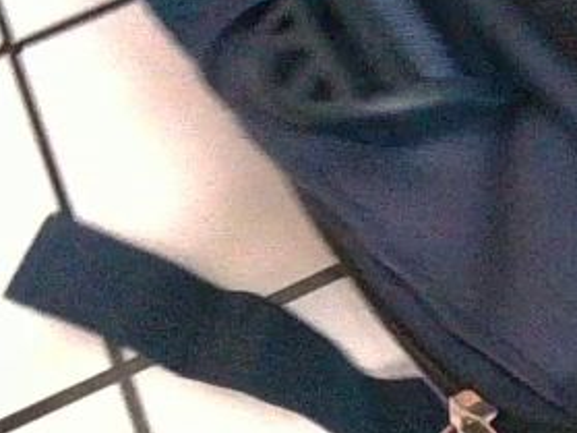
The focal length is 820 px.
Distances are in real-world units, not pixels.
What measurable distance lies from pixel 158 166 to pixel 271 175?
3.0 centimetres

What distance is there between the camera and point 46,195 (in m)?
0.227

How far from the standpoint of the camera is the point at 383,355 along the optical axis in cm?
19.3

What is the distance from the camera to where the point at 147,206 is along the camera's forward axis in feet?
0.723

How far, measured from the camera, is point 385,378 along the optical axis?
190 mm

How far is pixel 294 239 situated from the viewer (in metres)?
0.209

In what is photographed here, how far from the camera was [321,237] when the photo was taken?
20.7 centimetres

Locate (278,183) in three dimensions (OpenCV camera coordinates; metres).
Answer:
(-0.002, -0.008, 0.215)

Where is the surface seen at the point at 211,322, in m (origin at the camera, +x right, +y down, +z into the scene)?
(-0.018, 0.025, 0.201)

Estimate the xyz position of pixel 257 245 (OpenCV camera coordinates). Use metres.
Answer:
(-0.007, 0.007, 0.210)

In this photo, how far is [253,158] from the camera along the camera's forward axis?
0.720ft

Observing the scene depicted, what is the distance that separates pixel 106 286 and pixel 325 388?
59 millimetres

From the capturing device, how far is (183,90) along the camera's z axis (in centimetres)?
23.0

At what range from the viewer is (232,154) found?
22.1 centimetres
